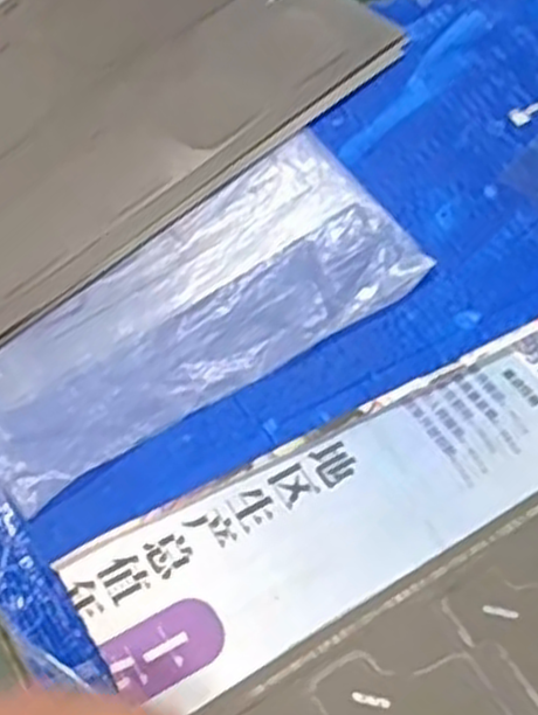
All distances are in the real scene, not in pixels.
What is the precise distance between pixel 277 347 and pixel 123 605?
5.19 inches

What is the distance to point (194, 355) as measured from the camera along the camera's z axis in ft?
1.300

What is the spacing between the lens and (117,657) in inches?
12.85

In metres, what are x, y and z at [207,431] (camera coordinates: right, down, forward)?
(-0.026, 0.032, 0.381)

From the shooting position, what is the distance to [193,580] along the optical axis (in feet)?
1.137

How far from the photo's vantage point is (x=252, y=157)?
457 mm

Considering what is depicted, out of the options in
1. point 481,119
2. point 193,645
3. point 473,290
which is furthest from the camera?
point 481,119

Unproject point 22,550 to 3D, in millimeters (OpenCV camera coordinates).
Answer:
(-97, 77, 349)

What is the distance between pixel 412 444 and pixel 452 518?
1.40 inches

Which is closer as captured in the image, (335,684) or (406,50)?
(335,684)

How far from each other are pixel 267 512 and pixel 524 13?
0.331 meters

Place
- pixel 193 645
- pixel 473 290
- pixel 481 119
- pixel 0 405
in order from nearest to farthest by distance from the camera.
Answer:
1. pixel 193 645
2. pixel 0 405
3. pixel 473 290
4. pixel 481 119

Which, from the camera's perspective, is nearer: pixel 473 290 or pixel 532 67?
pixel 473 290

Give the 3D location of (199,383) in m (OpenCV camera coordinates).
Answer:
(-0.030, 0.012, 0.390)

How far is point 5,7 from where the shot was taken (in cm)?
49.1

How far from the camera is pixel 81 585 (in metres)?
0.343

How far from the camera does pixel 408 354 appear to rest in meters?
0.411

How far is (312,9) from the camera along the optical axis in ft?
1.685

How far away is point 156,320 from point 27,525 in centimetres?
10.7

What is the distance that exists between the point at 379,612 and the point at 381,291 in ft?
0.492

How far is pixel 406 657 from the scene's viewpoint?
341 millimetres

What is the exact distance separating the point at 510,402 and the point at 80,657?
0.210 metres
